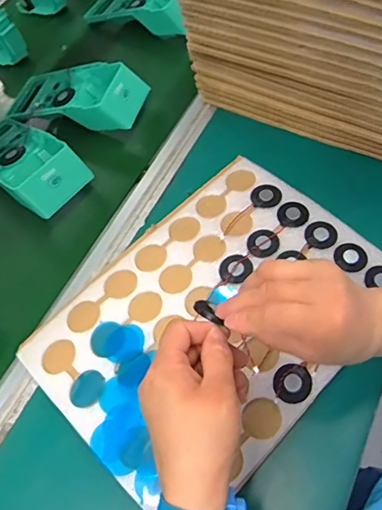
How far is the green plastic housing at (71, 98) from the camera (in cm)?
60.1
